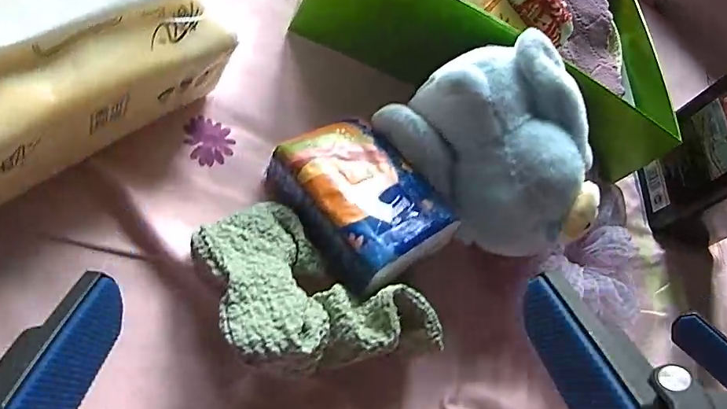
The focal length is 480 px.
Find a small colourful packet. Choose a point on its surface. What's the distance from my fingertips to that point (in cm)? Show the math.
Where the fingertips would meet: pixel (327, 264), depth: about 13.1 cm
Small colourful packet: pixel (372, 215), depth: about 18.9 cm
Forward = object depth - fingertip depth = 18.9 - 13.1 = 5.8 cm
Right of the fingertips: about 1.8 cm
Down from the fingertips: about -0.4 cm
Straight-line distance = sqrt(forward^2 + right^2 + down^2) = sqrt(5.8^2 + 1.8^2 + (-0.4)^2) = 6.1 cm
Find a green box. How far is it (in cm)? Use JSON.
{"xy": [363, 5], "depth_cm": 24.5}
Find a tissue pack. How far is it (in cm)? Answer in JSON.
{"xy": [57, 44], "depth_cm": 15.1}
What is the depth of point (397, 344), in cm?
17.5
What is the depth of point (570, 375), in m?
0.080
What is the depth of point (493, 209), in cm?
19.8
